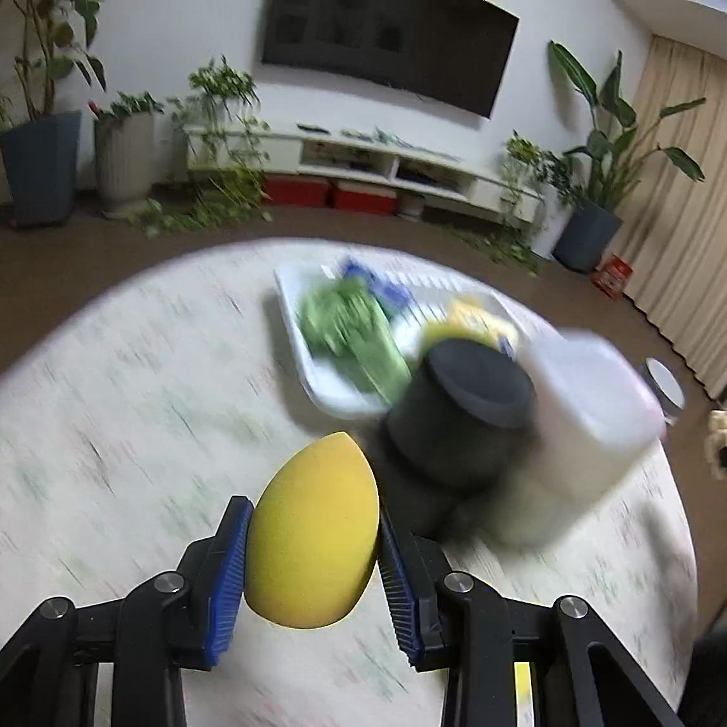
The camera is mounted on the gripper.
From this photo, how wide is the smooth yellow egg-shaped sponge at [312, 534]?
Around 3.4 cm, I'd say.

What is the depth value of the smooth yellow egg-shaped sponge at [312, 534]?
9.5 cm or so.

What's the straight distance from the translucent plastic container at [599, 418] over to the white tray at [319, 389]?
The distance is about 17.4 cm.

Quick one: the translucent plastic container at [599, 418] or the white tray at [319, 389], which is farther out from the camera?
The more distant is the white tray.

